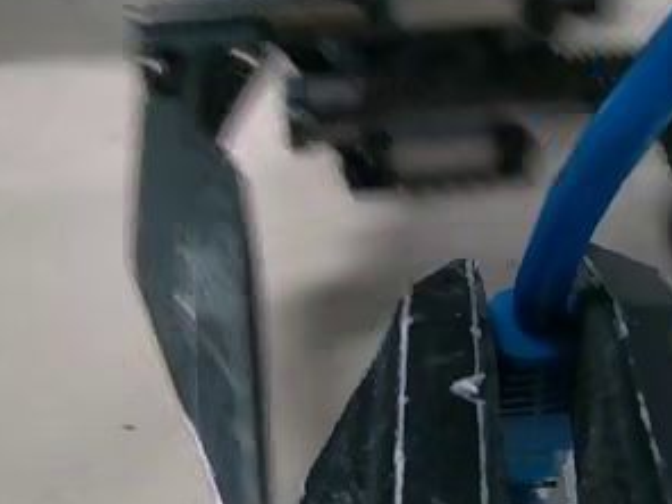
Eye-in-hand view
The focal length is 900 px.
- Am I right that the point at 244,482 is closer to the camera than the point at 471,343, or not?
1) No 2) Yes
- 1)
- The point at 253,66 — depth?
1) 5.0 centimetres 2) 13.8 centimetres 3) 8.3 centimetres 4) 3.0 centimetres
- 2)
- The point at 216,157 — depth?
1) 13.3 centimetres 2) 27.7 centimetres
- 1)
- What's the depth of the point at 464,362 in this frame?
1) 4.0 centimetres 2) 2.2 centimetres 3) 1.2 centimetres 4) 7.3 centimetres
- 4)
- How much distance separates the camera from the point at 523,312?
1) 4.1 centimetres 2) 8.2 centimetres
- 2)
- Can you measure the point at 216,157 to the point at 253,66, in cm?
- 1.6 centimetres.
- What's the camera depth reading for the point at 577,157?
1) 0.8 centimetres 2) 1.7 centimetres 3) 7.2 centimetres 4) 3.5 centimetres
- 3)
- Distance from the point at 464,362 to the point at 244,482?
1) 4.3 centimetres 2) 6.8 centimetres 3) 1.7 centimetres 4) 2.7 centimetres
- 1)
